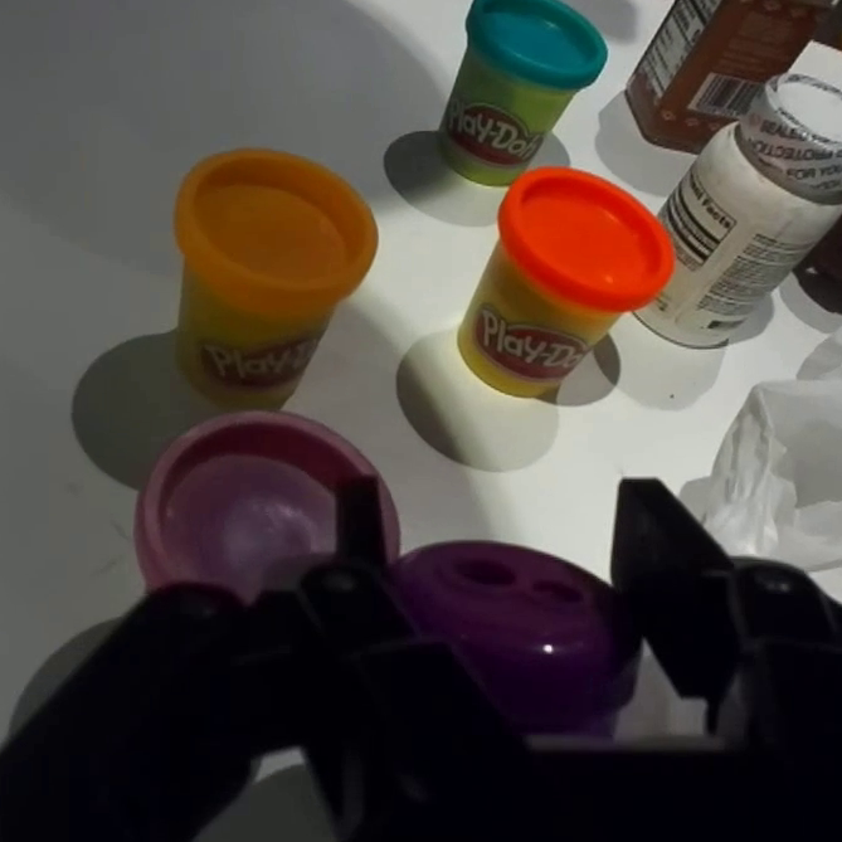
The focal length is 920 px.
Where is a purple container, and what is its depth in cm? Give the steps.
Location: (529, 618)
Edges: (447, 542), (616, 711)
Apparent size = sqrt((616 - 447)**2 + (711 - 542)**2) = 239 px
Physical size ~ 3.9 cm
Depth = focal length * physical size / apparent size = 920 * 3.9 / 239 = 15.0 cm
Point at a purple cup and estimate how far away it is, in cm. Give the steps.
Location: (238, 495)
Edges: (135, 535), (374, 470)
Apparent size = sqrt((374 - 135)**2 + (535 - 470)**2) = 248 px
Physical size ~ 4.9 cm
Depth = focal length * physical size / apparent size = 920 * 4.9 / 248 = 18.2 cm
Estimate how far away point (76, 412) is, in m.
0.242
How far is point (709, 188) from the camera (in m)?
0.292
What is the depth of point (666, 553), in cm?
14.4
